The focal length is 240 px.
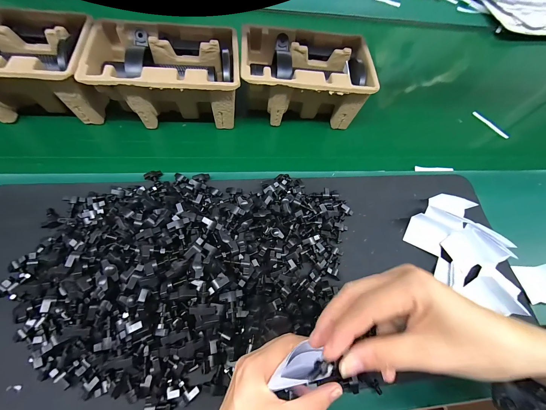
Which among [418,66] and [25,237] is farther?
[418,66]

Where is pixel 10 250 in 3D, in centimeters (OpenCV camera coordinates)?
(-34.1, 5.9, 30.7)

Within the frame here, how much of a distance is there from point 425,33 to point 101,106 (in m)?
1.42

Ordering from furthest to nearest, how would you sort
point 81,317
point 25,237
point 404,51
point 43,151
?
point 404,51 > point 43,151 > point 25,237 > point 81,317

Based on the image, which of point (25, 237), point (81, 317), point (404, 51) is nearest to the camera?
point (81, 317)

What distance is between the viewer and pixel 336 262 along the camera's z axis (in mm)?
350

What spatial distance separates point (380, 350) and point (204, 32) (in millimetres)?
497

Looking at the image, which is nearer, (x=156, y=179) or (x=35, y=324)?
(x=35, y=324)

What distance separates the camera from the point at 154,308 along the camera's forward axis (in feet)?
0.86

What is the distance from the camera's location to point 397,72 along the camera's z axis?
1.36 metres

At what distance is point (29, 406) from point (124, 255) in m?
0.19

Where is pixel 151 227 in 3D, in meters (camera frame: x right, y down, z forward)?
(-0.145, 0.027, 0.283)

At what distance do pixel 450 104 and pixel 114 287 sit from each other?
1719 mm

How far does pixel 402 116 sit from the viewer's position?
1551 mm

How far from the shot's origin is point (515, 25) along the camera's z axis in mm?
695

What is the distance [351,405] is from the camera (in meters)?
0.32

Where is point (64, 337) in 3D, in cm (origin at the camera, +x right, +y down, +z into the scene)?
(-22.1, 14.0, 25.1)

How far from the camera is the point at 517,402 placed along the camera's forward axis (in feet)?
0.67

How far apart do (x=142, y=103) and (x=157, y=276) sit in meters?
0.28

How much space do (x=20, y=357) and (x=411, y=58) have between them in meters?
1.72

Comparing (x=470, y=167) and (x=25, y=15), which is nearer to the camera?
(x=25, y=15)

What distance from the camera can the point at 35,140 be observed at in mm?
449

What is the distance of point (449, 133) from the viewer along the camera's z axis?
4.646 feet
